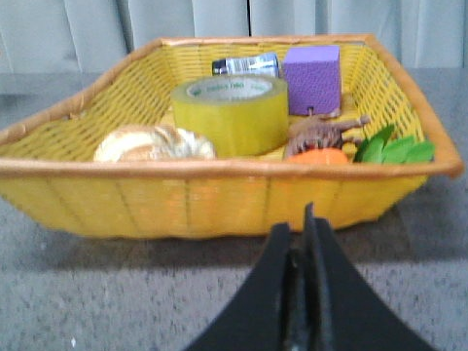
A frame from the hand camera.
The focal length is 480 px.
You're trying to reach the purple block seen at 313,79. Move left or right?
right

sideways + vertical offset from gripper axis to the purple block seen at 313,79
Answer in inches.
right: 0.7 inches and down: 2.3 inches

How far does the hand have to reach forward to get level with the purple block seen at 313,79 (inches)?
approximately 15.5 inches

